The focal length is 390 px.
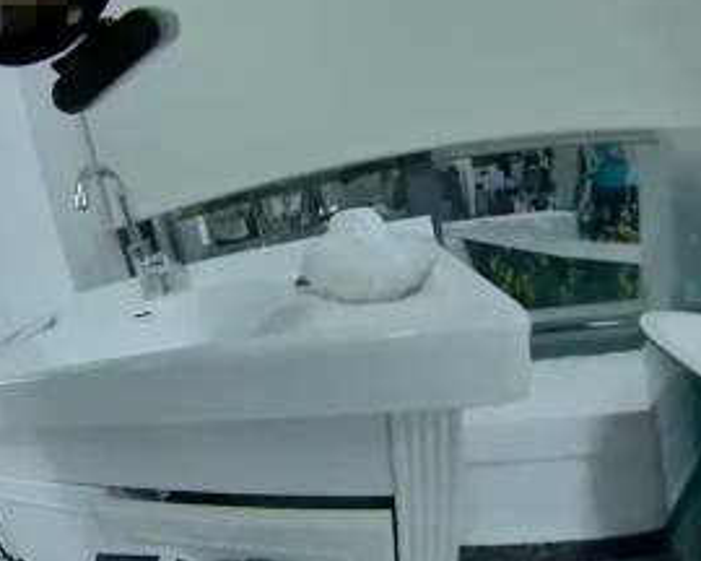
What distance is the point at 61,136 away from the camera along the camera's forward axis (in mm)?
803

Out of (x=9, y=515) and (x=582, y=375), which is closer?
(x=9, y=515)

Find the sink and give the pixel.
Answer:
(247, 318)

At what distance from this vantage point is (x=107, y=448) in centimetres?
28.8

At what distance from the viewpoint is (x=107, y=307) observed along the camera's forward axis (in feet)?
2.375

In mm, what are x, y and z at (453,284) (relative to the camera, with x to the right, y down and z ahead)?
(90, 2, 354)

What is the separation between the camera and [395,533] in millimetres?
282

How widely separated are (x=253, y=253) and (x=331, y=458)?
51.6cm

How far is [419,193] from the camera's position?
2.973 ft

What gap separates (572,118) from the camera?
2.644ft

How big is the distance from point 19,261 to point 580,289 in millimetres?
1798

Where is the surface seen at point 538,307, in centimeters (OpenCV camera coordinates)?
(72.1, 8.5, 150.5)

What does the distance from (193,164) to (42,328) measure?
0.522 meters

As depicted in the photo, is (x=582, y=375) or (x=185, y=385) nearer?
(x=185, y=385)

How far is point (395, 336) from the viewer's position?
0.700ft

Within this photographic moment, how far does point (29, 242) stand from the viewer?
75.9 cm

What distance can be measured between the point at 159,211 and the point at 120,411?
31.02 inches
